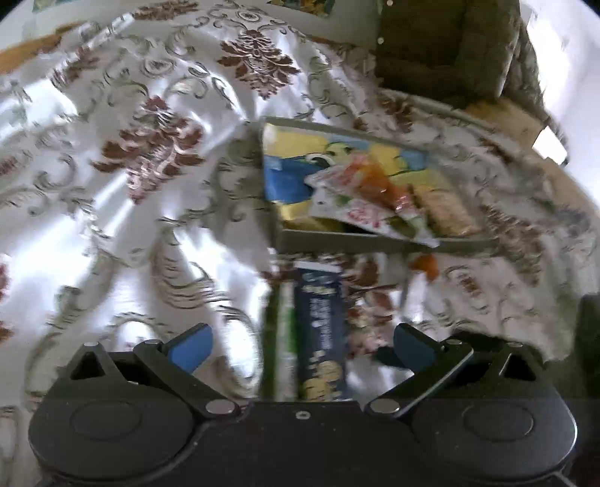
What's the distance from my viewpoint to the dark blue snack pack at column 323, row 333? -> Approximately 219 millimeters
What's the distance from my viewpoint to the white-and-orange pouch at column 360, row 195? -> Approximately 387 millimeters
What's the distance from my viewpoint to the cracker pack at column 446, row 210? -> Approximately 383 millimeters
